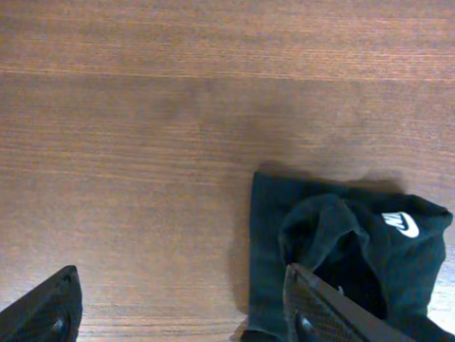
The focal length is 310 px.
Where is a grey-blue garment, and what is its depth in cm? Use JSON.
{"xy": [376, 232], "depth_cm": 25.7}
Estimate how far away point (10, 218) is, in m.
0.31
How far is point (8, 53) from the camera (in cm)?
30.6
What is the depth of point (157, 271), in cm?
30.9
